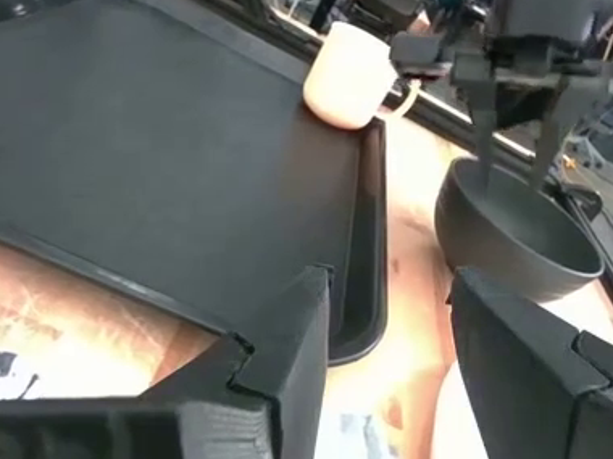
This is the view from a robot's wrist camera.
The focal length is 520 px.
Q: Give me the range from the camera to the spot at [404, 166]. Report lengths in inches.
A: around 23.1 in
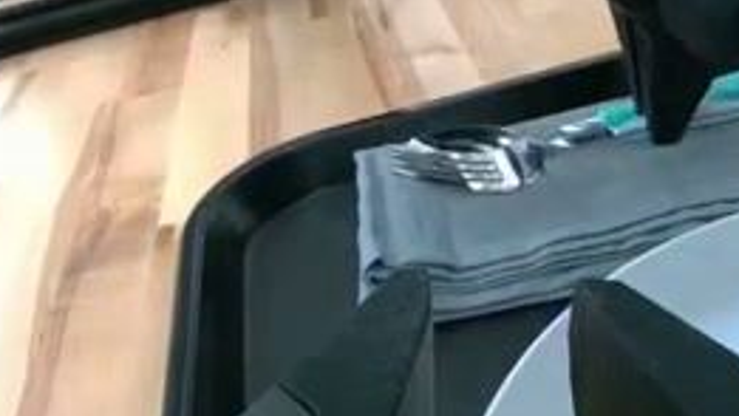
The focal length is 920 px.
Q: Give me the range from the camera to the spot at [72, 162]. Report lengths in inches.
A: around 20.5 in
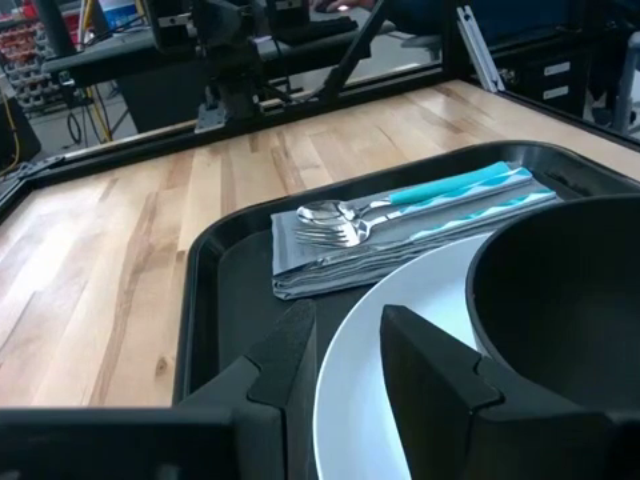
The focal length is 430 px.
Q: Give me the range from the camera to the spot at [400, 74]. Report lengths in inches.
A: around 28.3 in
